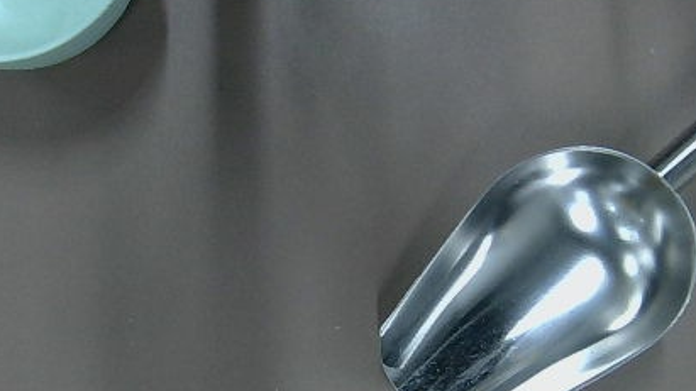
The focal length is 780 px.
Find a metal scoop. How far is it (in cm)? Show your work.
Location: (568, 269)
Endpoints: (563, 149), (667, 329)
Size in the image = sqrt((667 - 563)^2 + (329 - 149)^2) = 208 px
Actual size: about 9.0 cm
Distance from the camera = focal length * actual size / size in the image = 780 * 9.0 / 208 = 33.8 cm
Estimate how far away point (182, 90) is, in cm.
40.4
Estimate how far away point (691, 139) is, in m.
0.331
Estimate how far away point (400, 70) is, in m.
0.393
